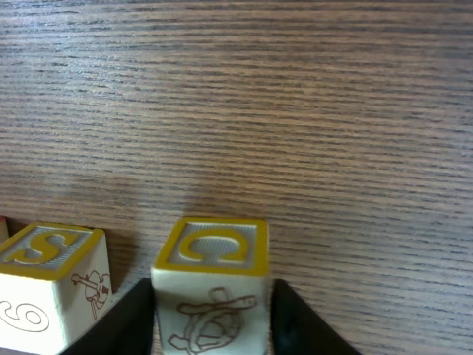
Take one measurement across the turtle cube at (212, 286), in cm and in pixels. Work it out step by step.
True size: about 2.8 cm
Edges: (153, 286), (268, 286)
Size in pixels = 268 - 153 = 115 px
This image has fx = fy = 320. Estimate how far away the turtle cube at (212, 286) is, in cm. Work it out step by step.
Depth = focal length * true size / size in pixels = 320 * 2.8 / 115 = 7.8 cm
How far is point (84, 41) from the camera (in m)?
0.09
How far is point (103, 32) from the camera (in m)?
0.09
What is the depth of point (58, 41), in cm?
9.5
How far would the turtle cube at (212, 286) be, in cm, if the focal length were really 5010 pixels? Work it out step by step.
Depth = focal length * true size / size in pixels = 5010 * 2.8 / 115 = 122.0 cm
